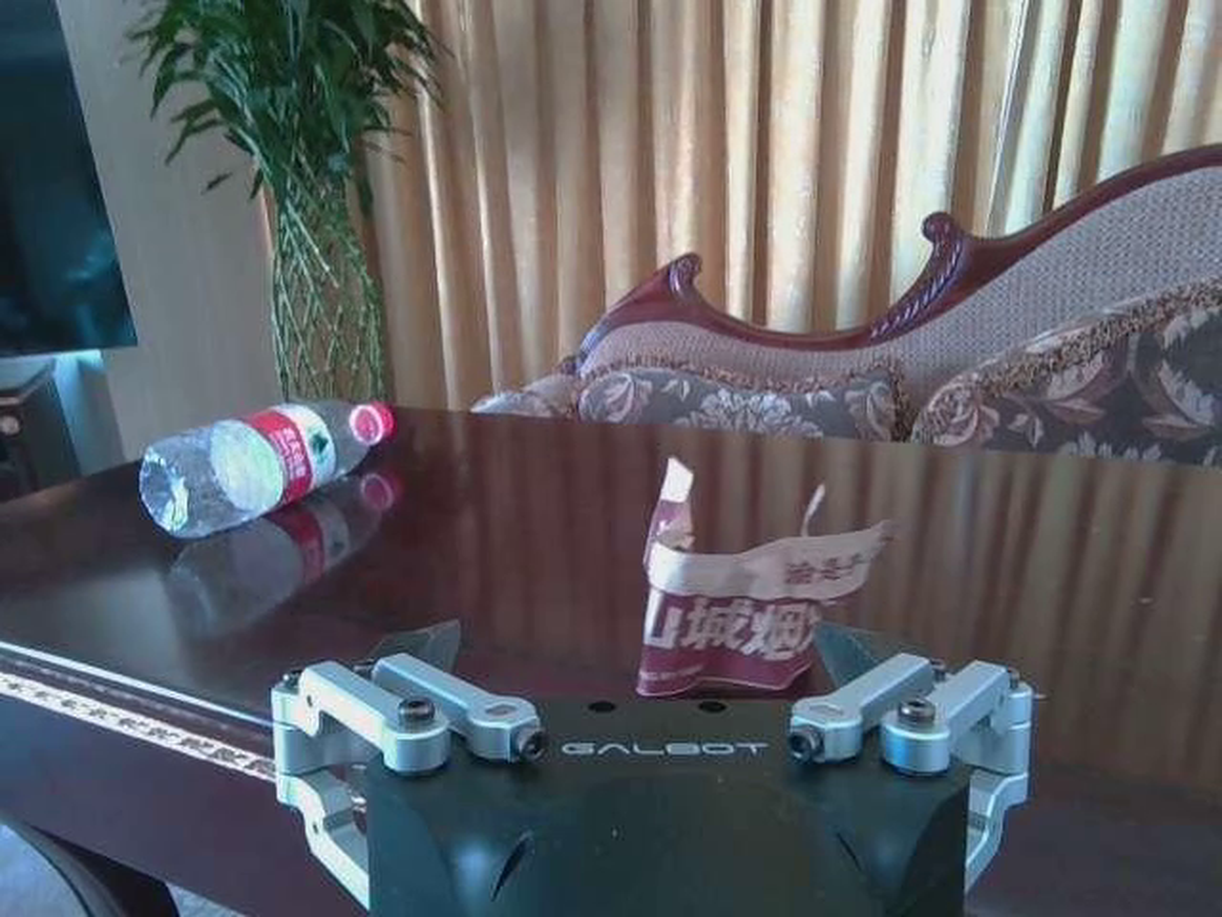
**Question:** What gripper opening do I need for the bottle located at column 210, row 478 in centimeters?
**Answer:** 6.3 cm

